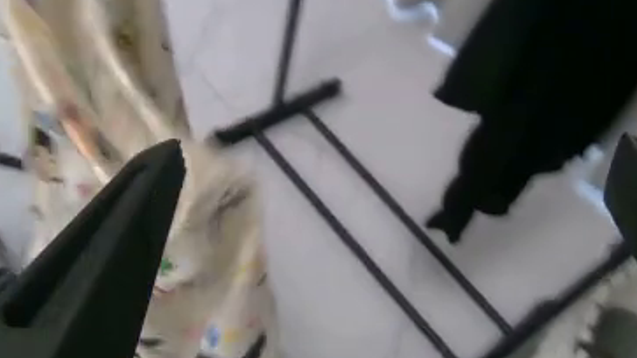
Any idea how far the surface at <630, 343> is from the surface at <530, 232>?
Answer:
15.8 inches
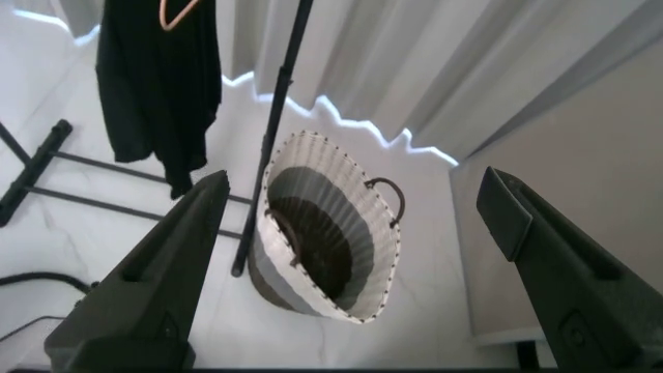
Any idea how far the surface at <411, 174> is from the surface at <637, 183>?
Answer:
30.8 inches
